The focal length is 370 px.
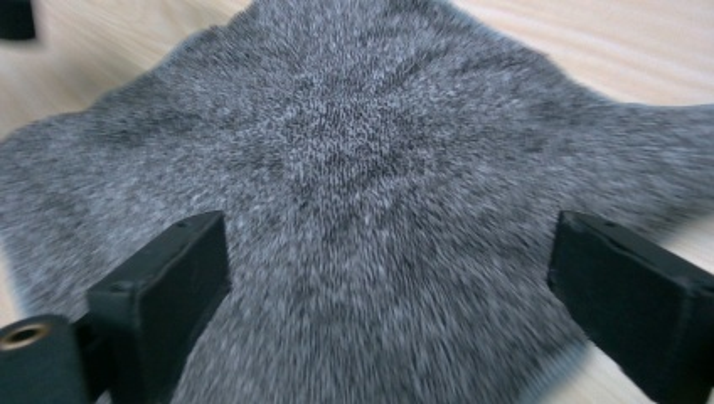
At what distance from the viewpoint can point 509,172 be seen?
6.19 inches

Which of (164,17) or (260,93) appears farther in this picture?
(164,17)

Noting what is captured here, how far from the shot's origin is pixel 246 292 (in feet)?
0.488

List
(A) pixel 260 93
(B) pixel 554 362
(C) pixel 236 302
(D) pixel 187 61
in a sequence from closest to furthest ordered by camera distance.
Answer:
(B) pixel 554 362 → (C) pixel 236 302 → (A) pixel 260 93 → (D) pixel 187 61

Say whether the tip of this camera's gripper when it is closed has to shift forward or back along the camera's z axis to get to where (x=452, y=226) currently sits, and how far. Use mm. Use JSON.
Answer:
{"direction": "forward", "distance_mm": 37}

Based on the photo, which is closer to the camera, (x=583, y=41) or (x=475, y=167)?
(x=475, y=167)

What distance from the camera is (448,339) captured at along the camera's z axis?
128mm

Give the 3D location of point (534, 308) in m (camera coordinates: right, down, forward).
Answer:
(0.064, 0.038, 0.129)

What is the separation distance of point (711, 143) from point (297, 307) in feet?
0.593

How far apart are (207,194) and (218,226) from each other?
9.8 centimetres

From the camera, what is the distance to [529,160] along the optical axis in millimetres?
159

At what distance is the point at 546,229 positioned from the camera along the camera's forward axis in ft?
0.468

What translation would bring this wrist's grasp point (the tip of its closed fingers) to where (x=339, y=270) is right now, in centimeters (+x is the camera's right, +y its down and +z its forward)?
(-1.6, 1.9, 3.5)

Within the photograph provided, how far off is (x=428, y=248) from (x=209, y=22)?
8.72 inches

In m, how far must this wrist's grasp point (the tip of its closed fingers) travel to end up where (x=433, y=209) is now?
0.049

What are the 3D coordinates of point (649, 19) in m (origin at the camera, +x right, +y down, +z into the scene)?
(0.151, -0.094, 0.186)

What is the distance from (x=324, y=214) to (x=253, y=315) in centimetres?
5.1

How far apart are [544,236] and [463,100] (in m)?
0.078

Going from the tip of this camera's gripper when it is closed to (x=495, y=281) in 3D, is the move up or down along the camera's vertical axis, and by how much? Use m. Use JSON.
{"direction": "down", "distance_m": 0.021}

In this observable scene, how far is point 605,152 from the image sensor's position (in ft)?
0.507

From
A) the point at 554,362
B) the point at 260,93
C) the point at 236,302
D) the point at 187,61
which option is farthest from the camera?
the point at 187,61

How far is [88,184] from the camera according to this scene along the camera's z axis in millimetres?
193

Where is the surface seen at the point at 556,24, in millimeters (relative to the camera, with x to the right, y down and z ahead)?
(108, -96, 195)

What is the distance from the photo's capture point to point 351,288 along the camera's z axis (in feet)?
0.470

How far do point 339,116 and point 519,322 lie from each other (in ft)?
0.408

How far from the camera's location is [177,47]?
24.4 centimetres
